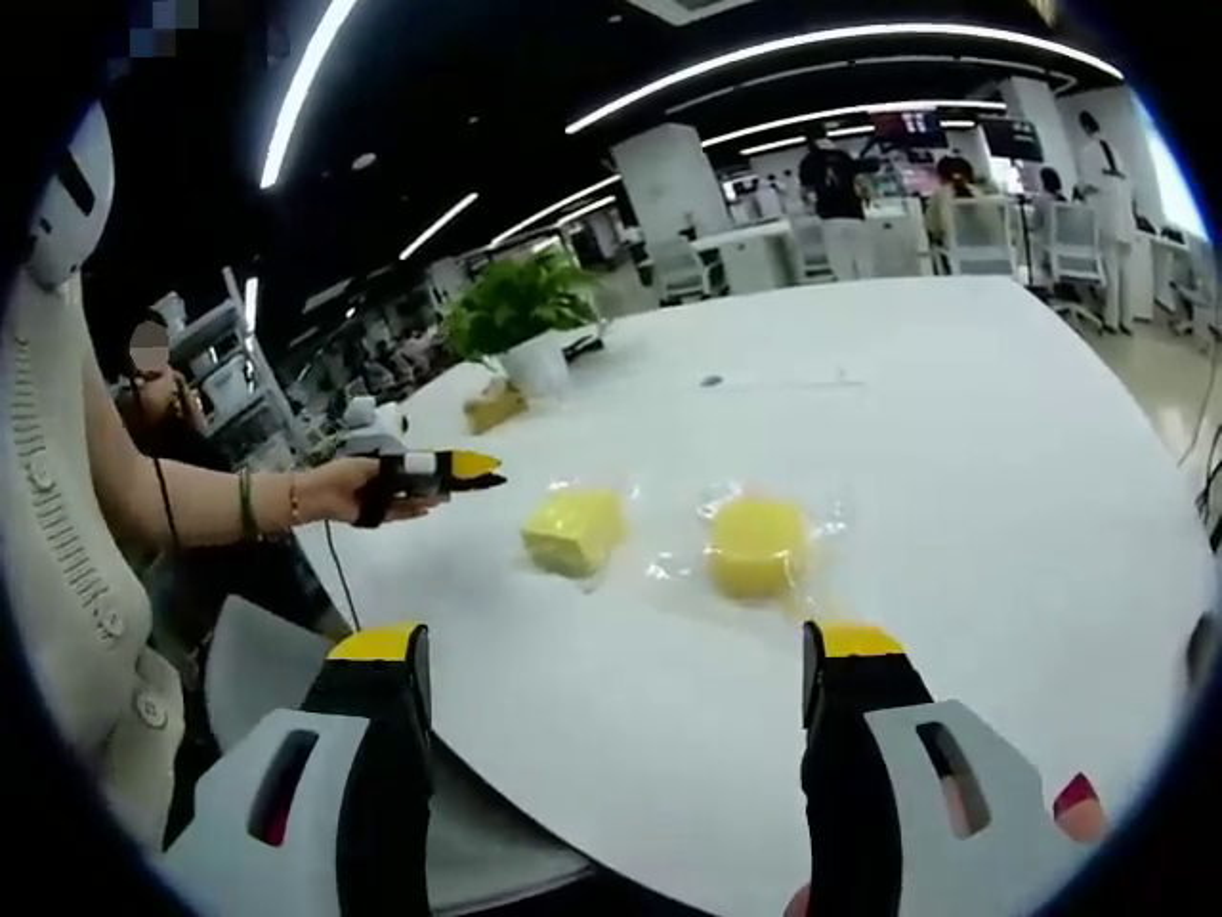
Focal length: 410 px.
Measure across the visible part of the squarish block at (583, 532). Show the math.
Actual size ≈ 10.2 cm
Opposite edges: (522, 529), (623, 534)
Apparent size = √((623 − 522)² + (534 − 529)²) = 101 px
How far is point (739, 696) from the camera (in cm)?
21.5
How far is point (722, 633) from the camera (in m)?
0.262
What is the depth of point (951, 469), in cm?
27.9
